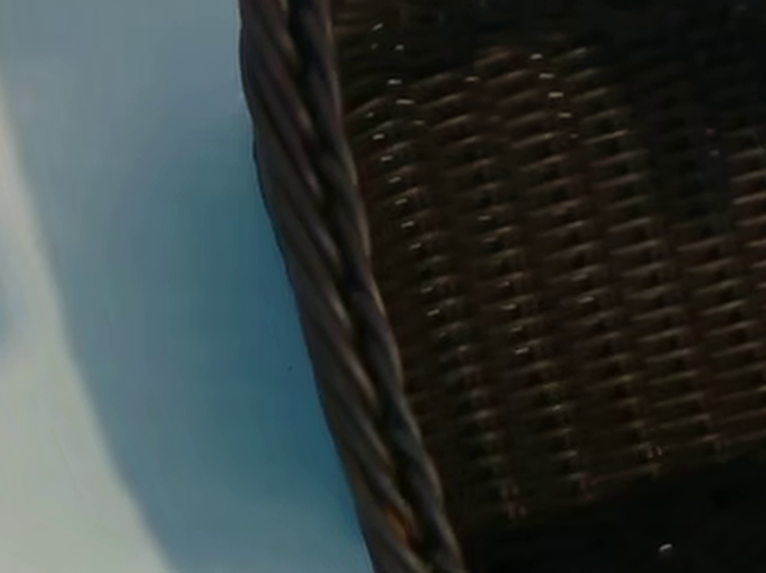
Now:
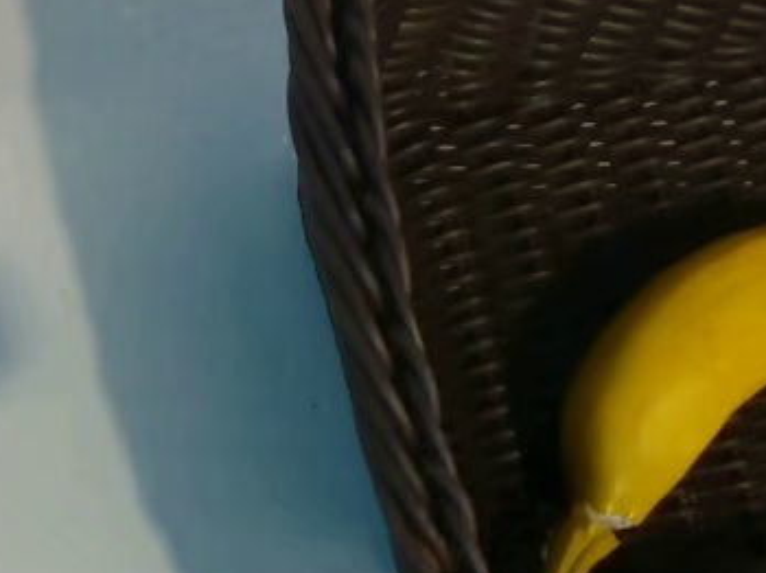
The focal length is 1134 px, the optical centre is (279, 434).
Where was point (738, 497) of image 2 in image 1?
[705, 450]
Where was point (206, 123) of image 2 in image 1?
[159, 83]
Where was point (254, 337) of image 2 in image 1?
[215, 302]
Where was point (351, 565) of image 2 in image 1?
[319, 529]
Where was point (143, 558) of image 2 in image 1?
[109, 529]
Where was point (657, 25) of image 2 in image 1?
out of view
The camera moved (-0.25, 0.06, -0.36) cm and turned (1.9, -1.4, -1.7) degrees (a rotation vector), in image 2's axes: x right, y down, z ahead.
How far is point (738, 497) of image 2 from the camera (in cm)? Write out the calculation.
Match in image 1: (705, 450)
Lens distortion: small
Without the rotation = (705, 450) rotated by (-1.9, 1.4, 1.7) degrees = (736, 501)
Shift in y = 501 - 497 = 4 px, too small to triangulate
Estimated depth ≈ 33.6 cm
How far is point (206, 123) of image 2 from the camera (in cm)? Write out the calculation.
Match in image 1: (159, 83)
Lens distortion: small
Without the rotation = (159, 83) rotated by (-1.9, 1.4, 1.7) degrees = (198, 122)
Shift in x = 198 - 206 = -8 px, too small to triangulate
Estimated depth ≈ 33.3 cm
